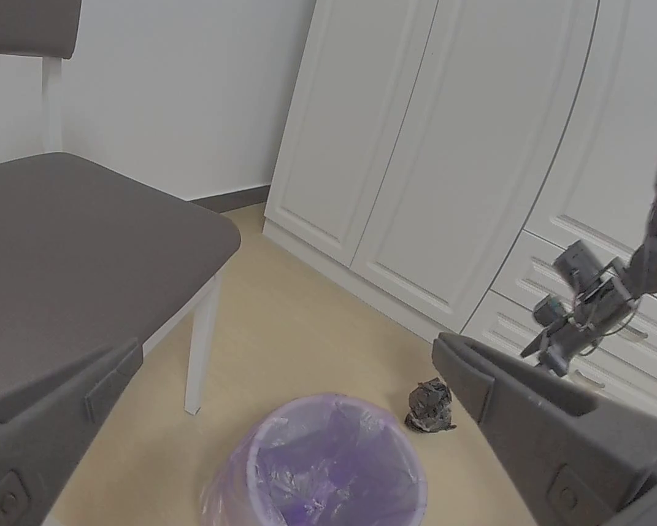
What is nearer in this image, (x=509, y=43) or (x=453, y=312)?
(x=509, y=43)

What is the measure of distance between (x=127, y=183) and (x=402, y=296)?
826 millimetres

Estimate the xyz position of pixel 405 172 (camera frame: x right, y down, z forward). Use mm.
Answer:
(220, -247, 864)

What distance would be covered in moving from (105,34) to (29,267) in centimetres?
72.1

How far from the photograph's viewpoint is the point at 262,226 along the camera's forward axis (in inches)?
51.36

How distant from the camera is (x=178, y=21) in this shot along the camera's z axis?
66.1 cm

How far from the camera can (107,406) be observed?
7.3 cm

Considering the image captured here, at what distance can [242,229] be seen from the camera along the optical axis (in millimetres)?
1234

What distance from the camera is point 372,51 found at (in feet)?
2.546

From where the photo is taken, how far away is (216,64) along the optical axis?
2.811ft

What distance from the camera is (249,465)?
1.121 feet

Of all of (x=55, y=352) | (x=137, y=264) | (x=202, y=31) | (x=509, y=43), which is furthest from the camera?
(x=202, y=31)

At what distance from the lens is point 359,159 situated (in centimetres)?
92.2

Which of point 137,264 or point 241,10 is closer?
point 137,264

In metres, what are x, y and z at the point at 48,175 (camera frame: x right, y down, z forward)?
(-0.374, -0.098, 0.314)

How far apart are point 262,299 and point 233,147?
616 mm

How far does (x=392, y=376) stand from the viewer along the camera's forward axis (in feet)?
2.816

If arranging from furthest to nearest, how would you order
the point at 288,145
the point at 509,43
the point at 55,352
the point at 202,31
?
the point at 288,145 > the point at 202,31 > the point at 509,43 > the point at 55,352

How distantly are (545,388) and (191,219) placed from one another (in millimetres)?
376

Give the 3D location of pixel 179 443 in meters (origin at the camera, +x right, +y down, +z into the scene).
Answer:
(-0.259, 0.349, 0.529)

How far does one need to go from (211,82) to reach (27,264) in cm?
92.1

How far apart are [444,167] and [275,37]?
0.801m

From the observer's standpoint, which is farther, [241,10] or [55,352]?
[241,10]
